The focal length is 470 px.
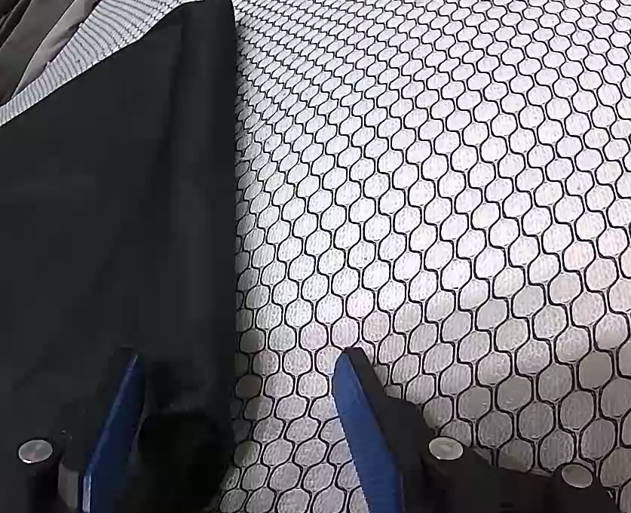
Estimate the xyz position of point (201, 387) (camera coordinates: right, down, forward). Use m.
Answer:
(-0.030, 0.036, 0.122)

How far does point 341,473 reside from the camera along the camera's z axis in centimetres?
10.7

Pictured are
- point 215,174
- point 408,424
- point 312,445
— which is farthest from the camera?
point 215,174

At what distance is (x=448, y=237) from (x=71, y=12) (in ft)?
1.94

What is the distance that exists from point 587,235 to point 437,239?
0.04m

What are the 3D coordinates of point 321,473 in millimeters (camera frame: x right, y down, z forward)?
(3, 54, 109)

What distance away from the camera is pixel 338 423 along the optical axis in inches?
4.50

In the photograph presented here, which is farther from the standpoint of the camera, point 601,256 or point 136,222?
point 136,222

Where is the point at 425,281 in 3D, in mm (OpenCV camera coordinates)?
(30, 7, 123)

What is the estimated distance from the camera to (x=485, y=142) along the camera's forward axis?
0.437 ft

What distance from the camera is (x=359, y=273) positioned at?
13.3 cm

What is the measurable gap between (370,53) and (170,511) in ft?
0.58

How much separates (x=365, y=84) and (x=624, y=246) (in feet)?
0.36

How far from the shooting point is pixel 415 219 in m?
0.13

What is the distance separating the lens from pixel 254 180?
172 mm

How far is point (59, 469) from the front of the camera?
0.06 meters

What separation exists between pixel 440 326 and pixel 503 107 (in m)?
0.07

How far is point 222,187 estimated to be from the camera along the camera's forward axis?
0.16 m

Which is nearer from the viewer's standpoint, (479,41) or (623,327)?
(623,327)

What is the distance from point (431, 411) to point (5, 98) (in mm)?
665

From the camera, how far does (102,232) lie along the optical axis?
6.60 inches

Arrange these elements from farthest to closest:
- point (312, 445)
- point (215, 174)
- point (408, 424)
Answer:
point (215, 174) > point (312, 445) > point (408, 424)
